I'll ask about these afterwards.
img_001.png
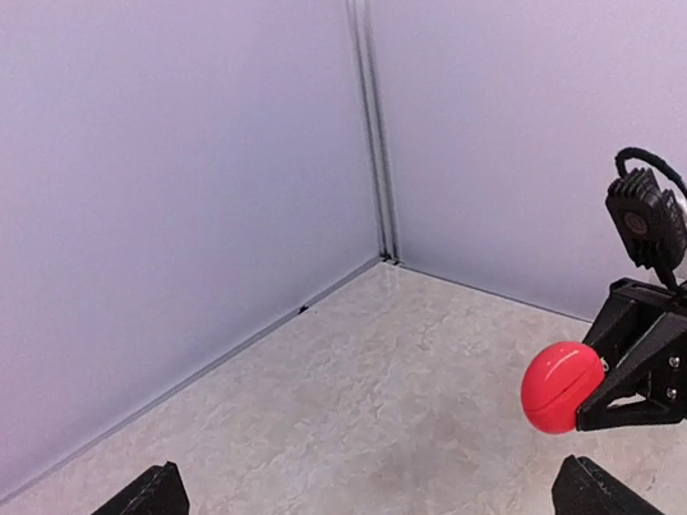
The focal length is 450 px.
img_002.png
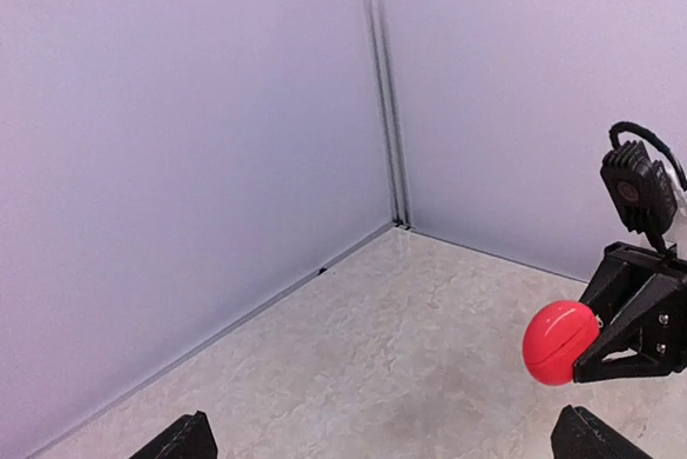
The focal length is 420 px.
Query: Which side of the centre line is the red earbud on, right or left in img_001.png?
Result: right
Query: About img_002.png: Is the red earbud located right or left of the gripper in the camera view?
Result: right
